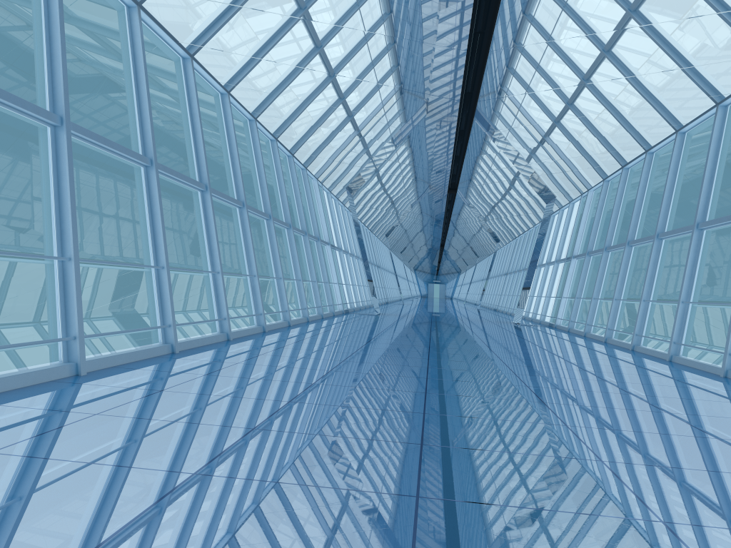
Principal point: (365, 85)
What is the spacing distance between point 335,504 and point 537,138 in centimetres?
1004

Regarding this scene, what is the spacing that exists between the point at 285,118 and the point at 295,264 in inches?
160

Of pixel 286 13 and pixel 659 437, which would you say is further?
pixel 286 13

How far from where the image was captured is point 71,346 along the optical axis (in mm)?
5224

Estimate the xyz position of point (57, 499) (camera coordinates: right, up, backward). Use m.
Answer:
(-1.19, -1.60, -2.34)

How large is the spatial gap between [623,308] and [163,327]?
2515 cm

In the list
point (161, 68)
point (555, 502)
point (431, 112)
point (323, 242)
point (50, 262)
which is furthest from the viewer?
point (161, 68)

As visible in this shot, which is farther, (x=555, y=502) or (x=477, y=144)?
(x=477, y=144)

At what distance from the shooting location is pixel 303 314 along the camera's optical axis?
14.6m

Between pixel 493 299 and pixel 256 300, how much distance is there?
30418mm

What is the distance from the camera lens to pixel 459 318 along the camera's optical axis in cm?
2193

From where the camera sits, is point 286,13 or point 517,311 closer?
point 286,13

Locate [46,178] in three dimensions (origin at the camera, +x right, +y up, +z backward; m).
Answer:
(-19.68, -5.69, -37.24)

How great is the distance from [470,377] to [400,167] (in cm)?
894

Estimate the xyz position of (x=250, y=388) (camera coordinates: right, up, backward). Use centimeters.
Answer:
(-95, -251, -501)

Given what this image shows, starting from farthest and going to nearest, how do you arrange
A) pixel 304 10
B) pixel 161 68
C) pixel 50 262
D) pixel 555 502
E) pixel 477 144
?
pixel 161 68
pixel 50 262
pixel 477 144
pixel 304 10
pixel 555 502

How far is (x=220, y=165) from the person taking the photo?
30.9 m

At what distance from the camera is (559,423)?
4.37m

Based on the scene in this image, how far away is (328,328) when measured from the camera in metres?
12.6

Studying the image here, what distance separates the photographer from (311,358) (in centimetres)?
730

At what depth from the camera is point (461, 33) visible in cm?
668

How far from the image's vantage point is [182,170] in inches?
1253

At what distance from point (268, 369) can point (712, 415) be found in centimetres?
406
